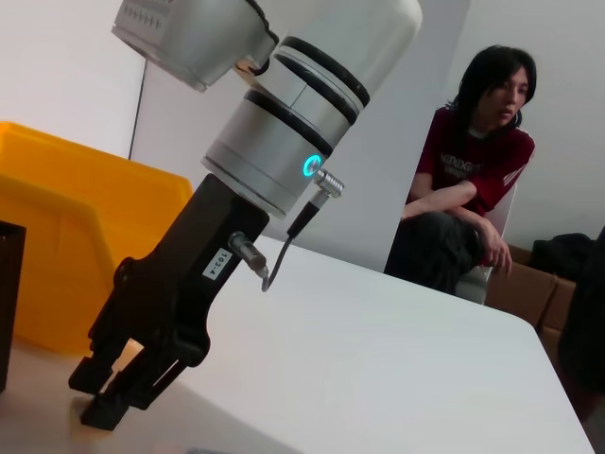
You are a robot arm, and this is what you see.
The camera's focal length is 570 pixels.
> How far is point (240, 162) from me, looking through this camera?
29.3 cm
> How far is point (75, 121) from me, looking through this camera?
68.5 cm
> How far is point (391, 137) from me, looking through this camera?
78.1 cm
> How far is point (562, 139) from me, looking through this camera?
275.0 cm
